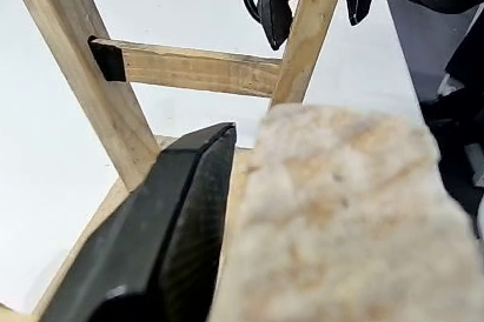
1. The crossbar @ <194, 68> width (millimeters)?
23 mm
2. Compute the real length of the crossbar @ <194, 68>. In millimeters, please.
103 mm
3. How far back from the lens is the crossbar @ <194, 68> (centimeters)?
20.1 cm
